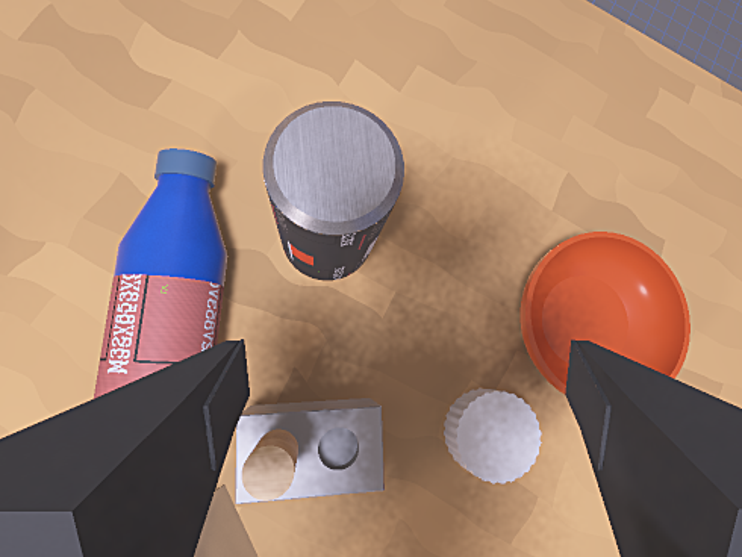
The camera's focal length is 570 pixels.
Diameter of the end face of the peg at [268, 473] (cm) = 2 centimeters
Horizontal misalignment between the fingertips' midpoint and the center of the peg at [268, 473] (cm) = 5 centimeters
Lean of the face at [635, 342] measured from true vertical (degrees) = 56°
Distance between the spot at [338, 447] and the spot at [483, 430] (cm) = 8 centimeters
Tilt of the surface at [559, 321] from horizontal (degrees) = 0°
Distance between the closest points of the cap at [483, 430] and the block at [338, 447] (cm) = 4 centimeters
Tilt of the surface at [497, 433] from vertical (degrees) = 90°
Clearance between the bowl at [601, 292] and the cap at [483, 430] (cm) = 2 centimeters
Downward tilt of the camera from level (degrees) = 80°
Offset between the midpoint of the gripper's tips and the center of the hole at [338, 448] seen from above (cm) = 4 centimeters
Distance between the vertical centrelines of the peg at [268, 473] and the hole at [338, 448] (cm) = 3 centimeters
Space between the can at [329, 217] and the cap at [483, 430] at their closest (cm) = 10 centimeters
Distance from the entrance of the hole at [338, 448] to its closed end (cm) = 1 centimeter
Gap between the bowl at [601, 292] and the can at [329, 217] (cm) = 9 centimeters
